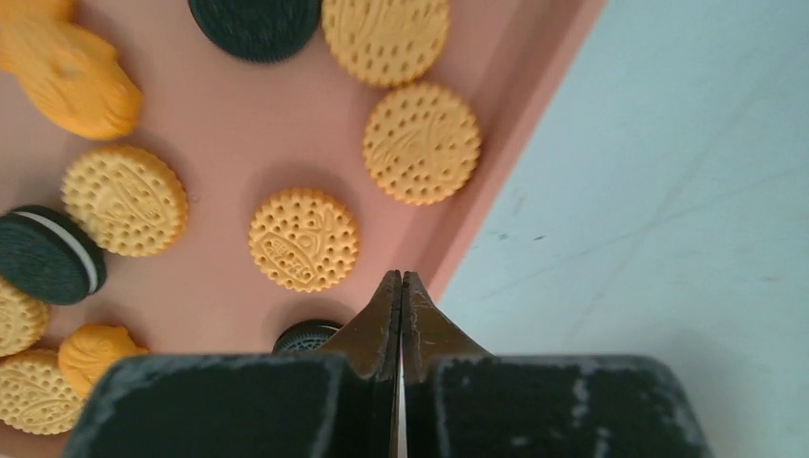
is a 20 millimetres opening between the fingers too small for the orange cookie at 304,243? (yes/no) yes
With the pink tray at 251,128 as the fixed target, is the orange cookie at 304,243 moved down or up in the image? up
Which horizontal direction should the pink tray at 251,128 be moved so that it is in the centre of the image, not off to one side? right
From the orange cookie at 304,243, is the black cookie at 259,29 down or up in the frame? up
